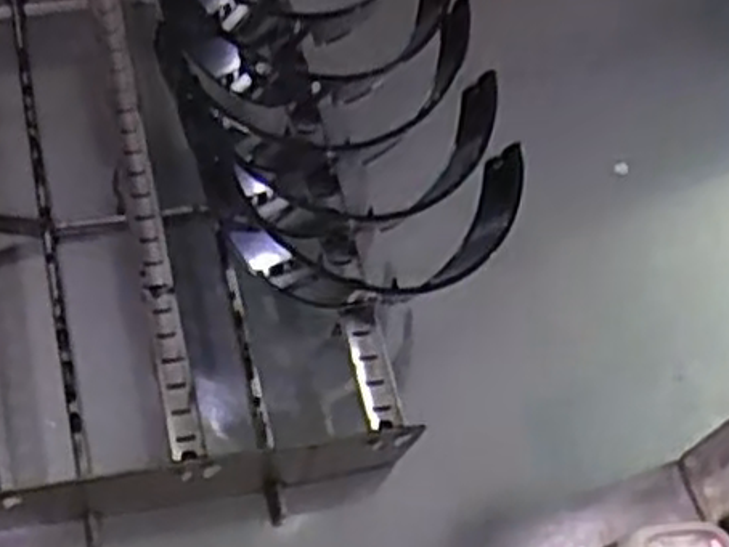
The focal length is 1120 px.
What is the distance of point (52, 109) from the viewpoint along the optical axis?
1.887 ft

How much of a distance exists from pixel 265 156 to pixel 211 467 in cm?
14.9

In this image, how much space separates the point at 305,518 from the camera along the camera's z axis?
0.550 metres

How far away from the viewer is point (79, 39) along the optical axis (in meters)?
0.579

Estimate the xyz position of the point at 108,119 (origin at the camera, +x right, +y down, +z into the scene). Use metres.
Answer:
(-0.124, -0.075, 0.535)

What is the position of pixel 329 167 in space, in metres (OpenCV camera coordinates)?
(-0.017, -0.049, 0.525)

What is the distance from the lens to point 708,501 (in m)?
0.547

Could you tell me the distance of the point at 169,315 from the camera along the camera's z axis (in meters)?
0.483

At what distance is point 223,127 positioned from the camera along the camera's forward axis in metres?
0.497

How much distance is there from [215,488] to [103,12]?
0.255m

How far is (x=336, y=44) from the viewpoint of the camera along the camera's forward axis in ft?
1.857

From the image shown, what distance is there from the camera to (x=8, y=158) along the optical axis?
0.572 meters

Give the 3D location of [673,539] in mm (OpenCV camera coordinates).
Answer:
(137, 120, 525)

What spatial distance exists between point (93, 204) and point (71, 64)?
0.084 metres

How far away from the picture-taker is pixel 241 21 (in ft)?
1.816

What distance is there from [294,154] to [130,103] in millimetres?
82
